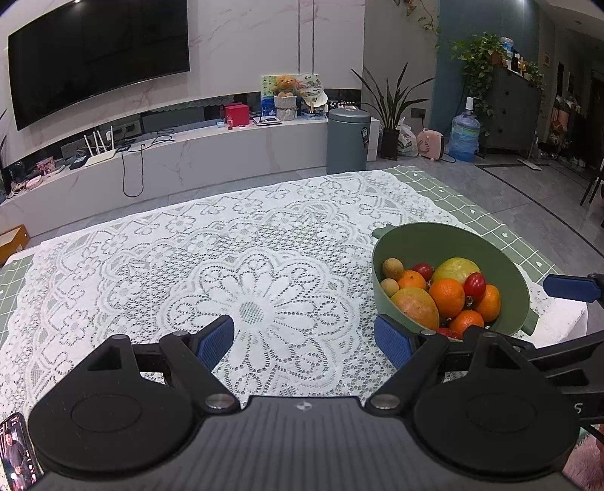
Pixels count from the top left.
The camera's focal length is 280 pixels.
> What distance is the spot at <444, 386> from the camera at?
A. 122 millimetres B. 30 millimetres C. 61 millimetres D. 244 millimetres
C.
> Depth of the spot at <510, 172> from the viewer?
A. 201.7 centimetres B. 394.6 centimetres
A.
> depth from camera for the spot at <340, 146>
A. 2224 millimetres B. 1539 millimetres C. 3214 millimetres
B.
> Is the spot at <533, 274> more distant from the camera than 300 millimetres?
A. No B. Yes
B.
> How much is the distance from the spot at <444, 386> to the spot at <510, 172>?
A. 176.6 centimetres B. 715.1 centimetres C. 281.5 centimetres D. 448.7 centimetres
C.
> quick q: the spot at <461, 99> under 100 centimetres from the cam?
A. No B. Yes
A.
